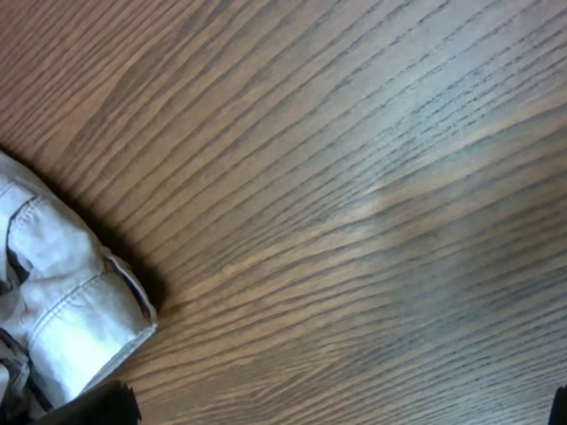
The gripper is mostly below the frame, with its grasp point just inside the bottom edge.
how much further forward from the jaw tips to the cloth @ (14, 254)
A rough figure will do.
The axial distance from the jaws to the cloth @ (14, 254) is 14cm.
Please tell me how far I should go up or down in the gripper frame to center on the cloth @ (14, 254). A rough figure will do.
The up/down offset of the cloth @ (14, 254) from the tool axis, in the end effector's frame, is 3cm down.
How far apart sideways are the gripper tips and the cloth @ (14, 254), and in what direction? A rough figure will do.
The side-to-side move that centers the gripper on the cloth @ (14, 254) is 18cm left.
